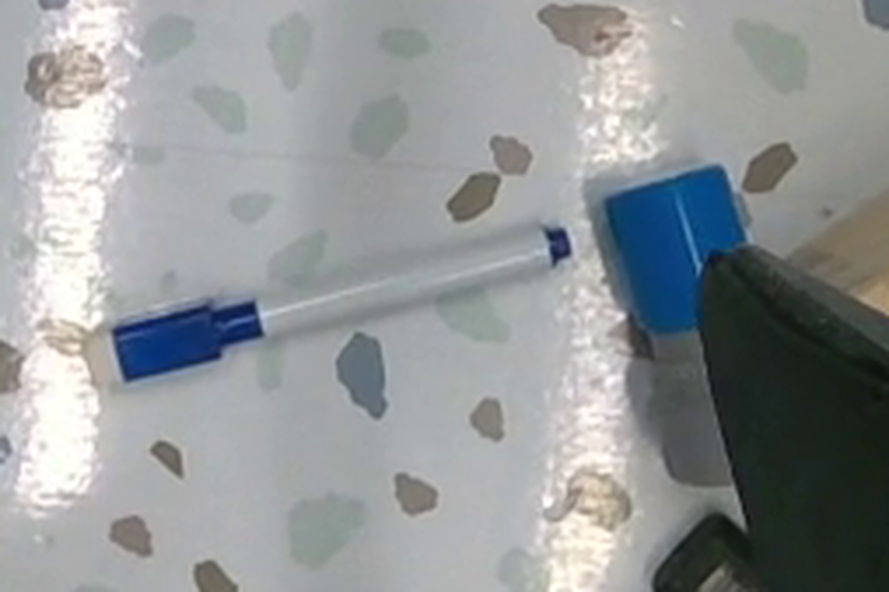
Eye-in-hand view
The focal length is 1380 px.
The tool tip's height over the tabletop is 16.7 centimeters.
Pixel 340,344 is 0.0 centimeters above the tabletop.
